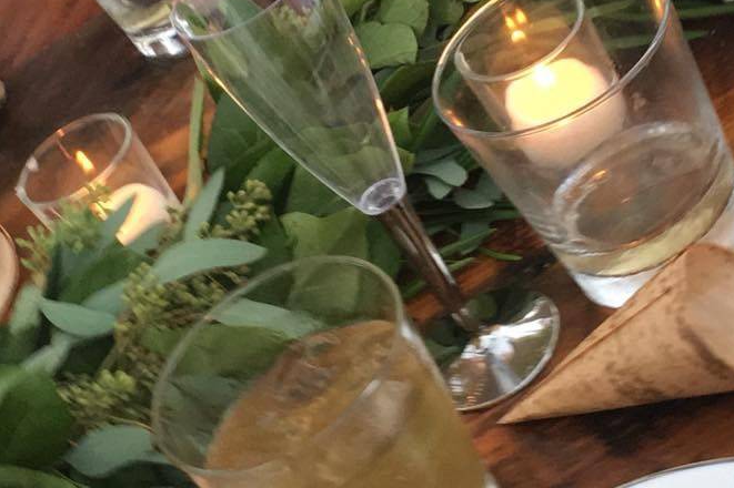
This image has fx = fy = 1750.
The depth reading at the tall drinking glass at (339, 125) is 0.598 m.
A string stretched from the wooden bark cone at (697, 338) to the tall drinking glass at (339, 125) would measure 0.141 m.
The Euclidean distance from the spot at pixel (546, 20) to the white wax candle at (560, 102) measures 0.035 m.
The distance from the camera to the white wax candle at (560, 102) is 0.627 m.
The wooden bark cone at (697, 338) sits 0.552 m from the camera.
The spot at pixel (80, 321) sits 0.626 m from the camera.
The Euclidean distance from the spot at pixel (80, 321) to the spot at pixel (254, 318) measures 0.091 m.
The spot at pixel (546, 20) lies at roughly 0.645 m from the camera.
